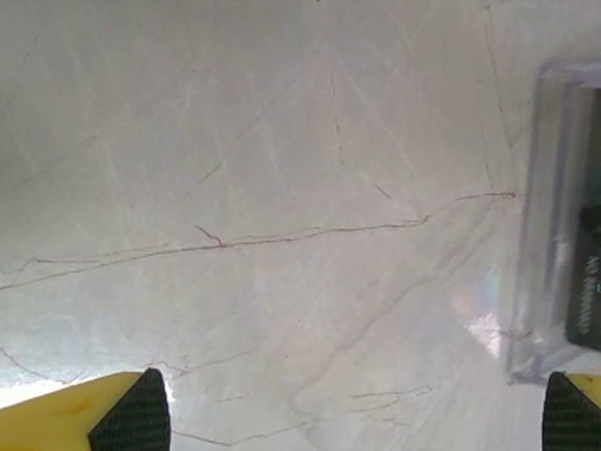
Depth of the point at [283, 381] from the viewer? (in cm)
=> Around 16.7 centimeters
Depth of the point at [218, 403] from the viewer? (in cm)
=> Around 15.7 centimeters
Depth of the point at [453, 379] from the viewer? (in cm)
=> Around 20.6 centimeters
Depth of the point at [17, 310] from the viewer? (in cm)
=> Around 12.5 centimeters
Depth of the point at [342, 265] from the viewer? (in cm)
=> Around 16.5 centimeters
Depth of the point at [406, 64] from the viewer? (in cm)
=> Around 15.7 centimeters
